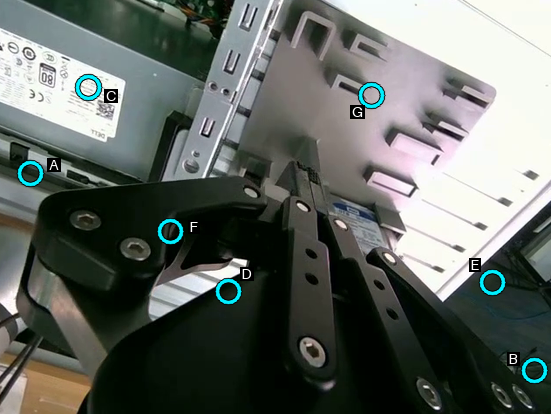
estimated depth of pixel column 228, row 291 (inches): 3.2
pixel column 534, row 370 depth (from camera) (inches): 73.2
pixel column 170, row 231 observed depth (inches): 3.6
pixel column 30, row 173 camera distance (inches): 8.4
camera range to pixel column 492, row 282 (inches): 59.3
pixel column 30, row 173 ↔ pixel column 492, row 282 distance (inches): 68.4
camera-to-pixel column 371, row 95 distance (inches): 13.3
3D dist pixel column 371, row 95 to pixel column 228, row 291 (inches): 12.1
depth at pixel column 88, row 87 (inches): 7.6
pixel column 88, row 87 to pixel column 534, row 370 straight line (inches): 96.1
